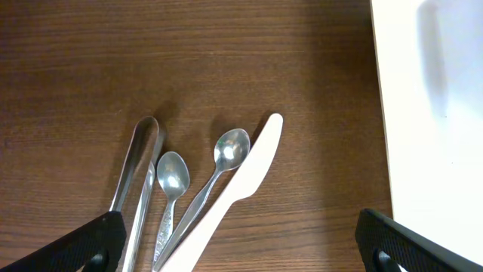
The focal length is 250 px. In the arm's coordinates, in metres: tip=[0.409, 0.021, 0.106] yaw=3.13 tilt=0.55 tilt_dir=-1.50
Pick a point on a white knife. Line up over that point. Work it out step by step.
White knife: at (244, 184)
Spot straight below the gripper: (246, 189)
Offset right in the picture ≈ -0.003 m
Offset up in the picture ≈ 0.004 m
Picture right, in the arm's axes = (cos(yaw), sin(yaw)) = (cos(3.13), sin(3.13)) = (-1.000, 0.012)
Picture up, in the arm's axes = (-sin(yaw), cos(yaw)) = (-0.012, -1.000)
Move = offset right × picture right + offset up × picture up = -0.003 × (-1.000, 0.012) + 0.004 × (-0.012, -1.000) = (0.003, -0.004) m
New position = tip + move = (0.409, 0.021) + (0.003, -0.004) = (0.412, 0.017) m
Length of the move = √(0.003² + (-0.004)²) = 0.005 m
Lined up to begin with (within 0.02 m)? 0.005 < 0.02, so yes
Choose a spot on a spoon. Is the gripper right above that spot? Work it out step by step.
Spoon: at (171, 172)
Spot straight below the gripper: (246, 189)
Offset right in the picture ≈ -0.060 m
Offset up in the picture ≈ 0.014 m
Picture right, in the arm's axes = (cos(yaw), sin(yaw)) = (cos(3.13), sin(3.13)) = (-1.000, 0.012)
Picture up, in the arm's axes = (-sin(yaw), cos(yaw)) = (-0.012, -1.000)
Move = offset right × picture right + offset up × picture up = -0.060 × (-1.000, 0.012) + 0.014 × (-0.012, -1.000) = (0.060, -0.015) m
New position = tip + move = (0.409, 0.021) + (0.060, -0.015) = (0.469, 0.006) m
Length of the move = √(0.060² + (-0.015)²) = 0.062 m
Lined up (within 0.02 m)? 0.062 ≥ 0.02, so no
